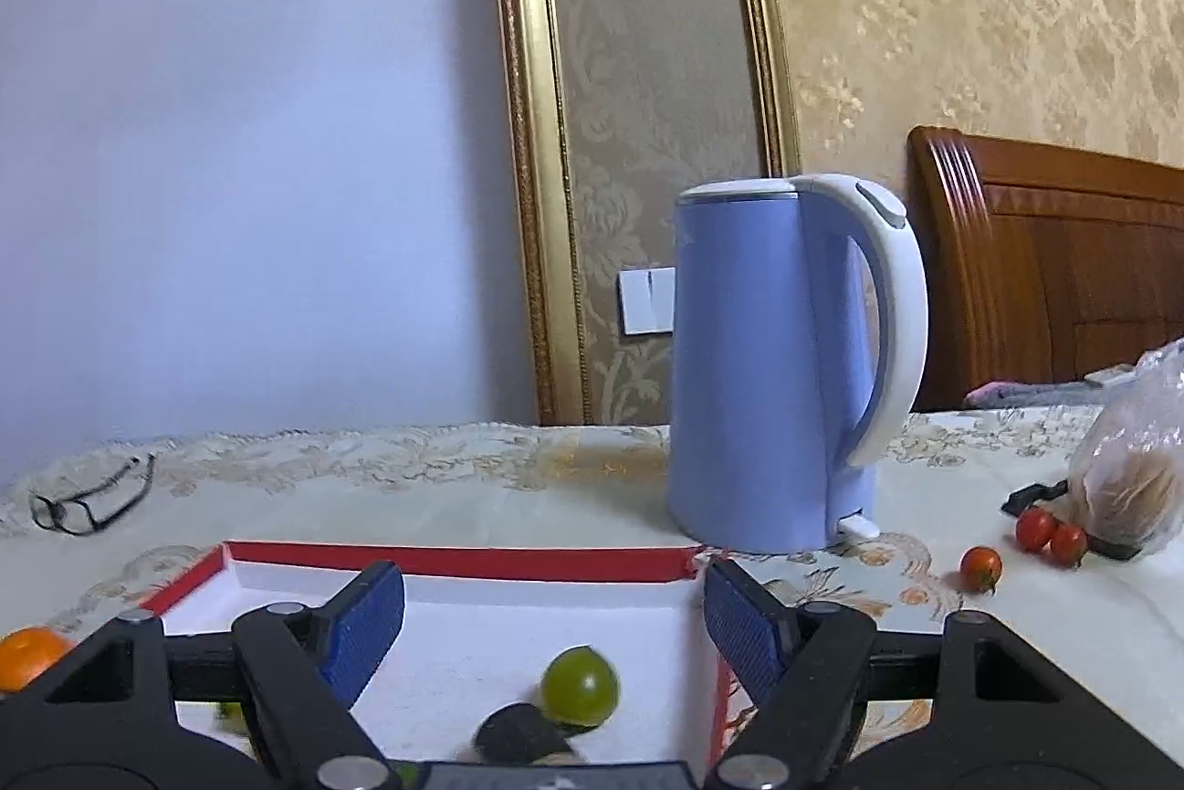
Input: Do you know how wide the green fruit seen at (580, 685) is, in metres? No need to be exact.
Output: Roughly 0.03 metres.
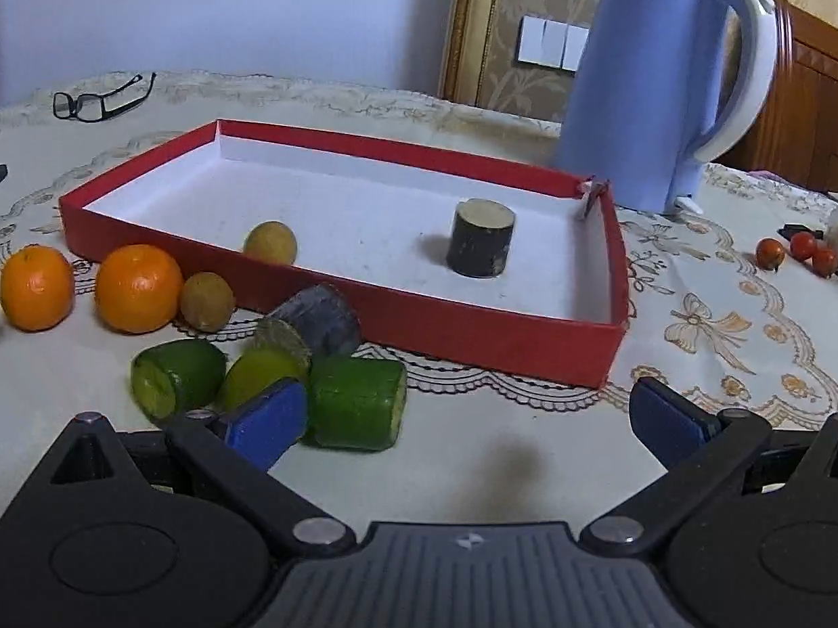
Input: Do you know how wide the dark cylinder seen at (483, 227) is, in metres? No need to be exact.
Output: Roughly 0.03 metres.
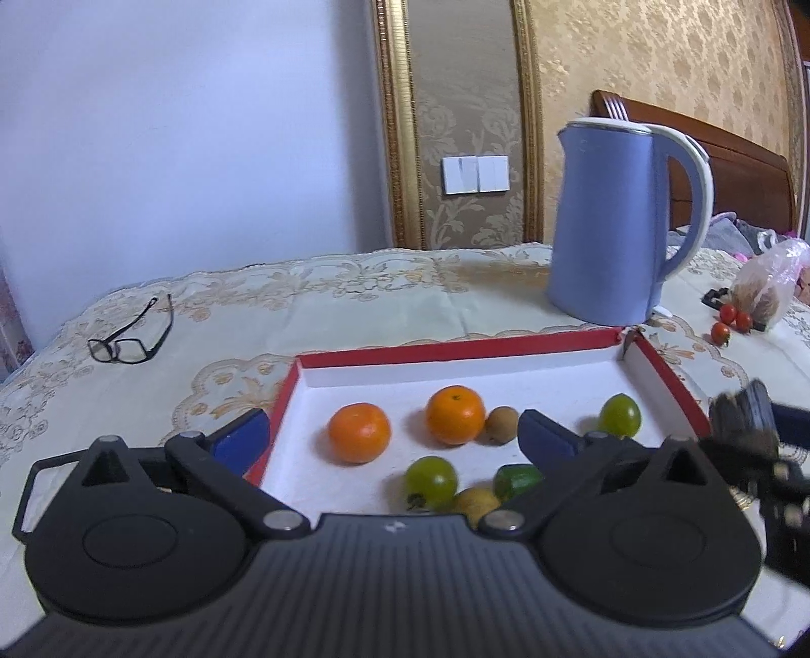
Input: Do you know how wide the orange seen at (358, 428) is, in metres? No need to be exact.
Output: Roughly 0.04 metres.
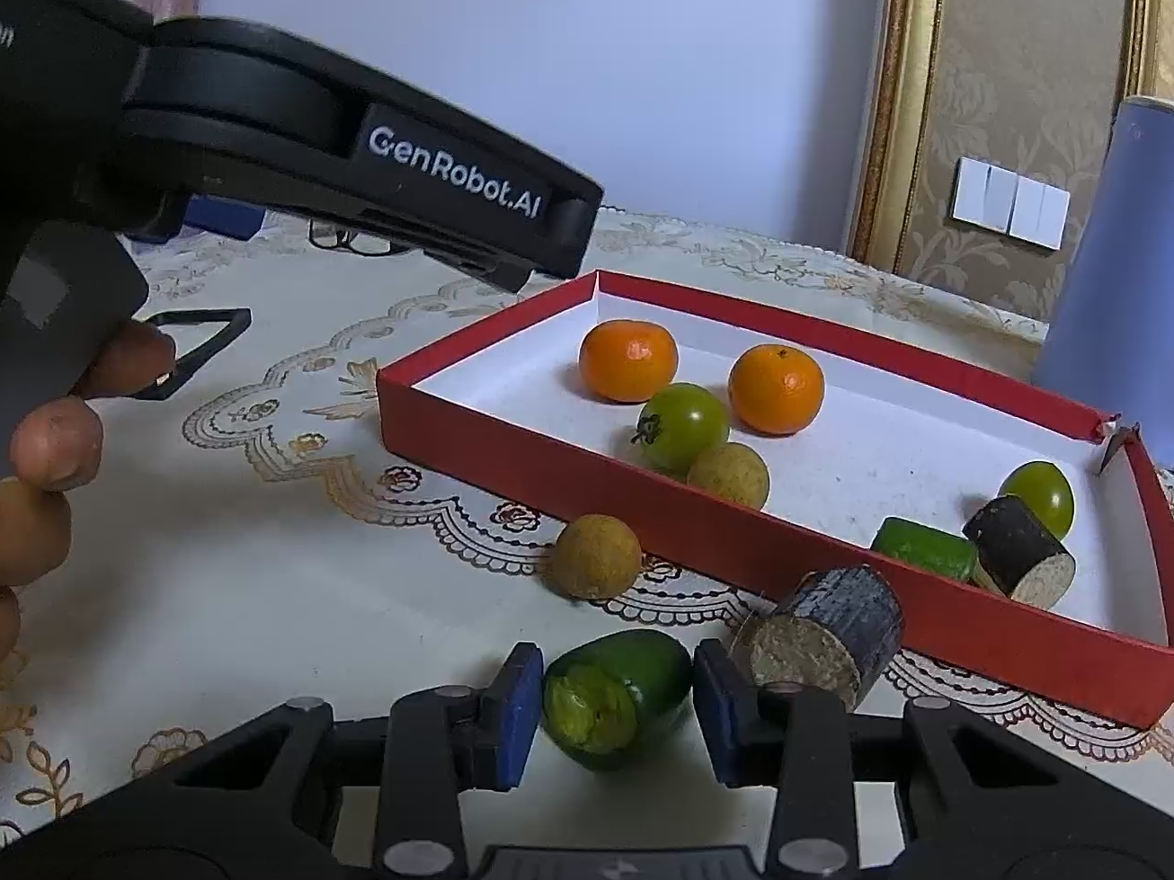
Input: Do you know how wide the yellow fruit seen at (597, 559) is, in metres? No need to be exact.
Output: Roughly 0.03 metres.
